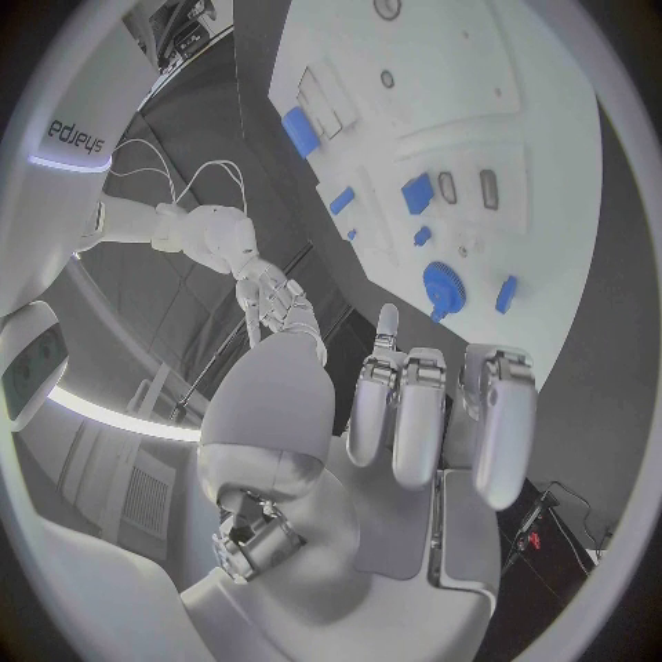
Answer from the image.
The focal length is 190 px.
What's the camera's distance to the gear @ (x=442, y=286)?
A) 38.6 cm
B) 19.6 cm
B
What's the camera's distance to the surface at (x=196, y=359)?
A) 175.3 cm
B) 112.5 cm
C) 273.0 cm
B
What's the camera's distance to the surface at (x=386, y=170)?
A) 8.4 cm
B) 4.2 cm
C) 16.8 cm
C
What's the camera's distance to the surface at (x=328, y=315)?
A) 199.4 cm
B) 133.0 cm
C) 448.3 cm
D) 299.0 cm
B
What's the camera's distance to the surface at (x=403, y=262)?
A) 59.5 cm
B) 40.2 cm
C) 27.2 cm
C
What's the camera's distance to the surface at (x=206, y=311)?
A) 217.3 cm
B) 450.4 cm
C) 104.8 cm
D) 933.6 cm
C
